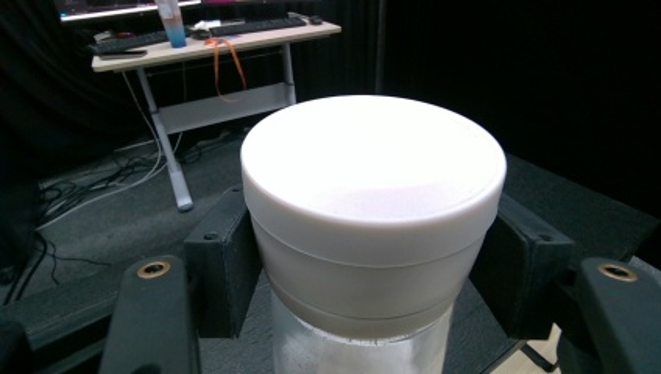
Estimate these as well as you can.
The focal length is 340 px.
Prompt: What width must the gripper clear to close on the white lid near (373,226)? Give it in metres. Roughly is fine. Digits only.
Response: 0.05

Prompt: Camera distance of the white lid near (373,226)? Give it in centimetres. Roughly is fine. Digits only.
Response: 6

